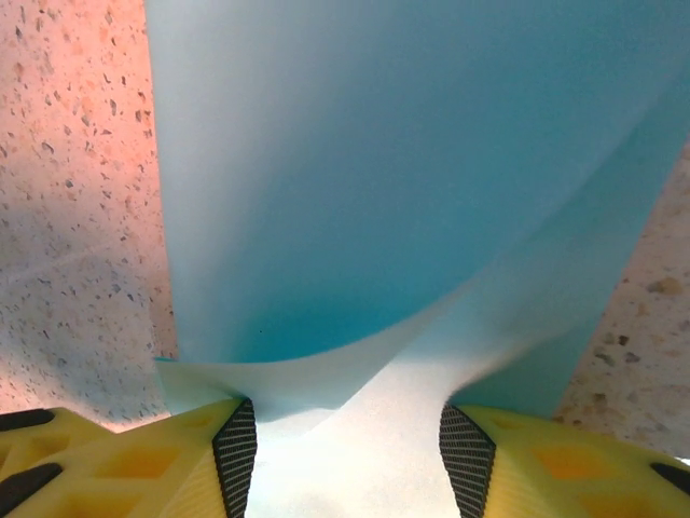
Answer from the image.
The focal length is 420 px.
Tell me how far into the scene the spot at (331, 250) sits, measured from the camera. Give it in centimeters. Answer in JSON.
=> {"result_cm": 8.6}
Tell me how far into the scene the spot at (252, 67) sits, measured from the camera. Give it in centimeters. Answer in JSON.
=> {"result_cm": 7.9}
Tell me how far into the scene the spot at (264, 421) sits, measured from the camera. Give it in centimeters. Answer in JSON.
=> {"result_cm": 11.4}
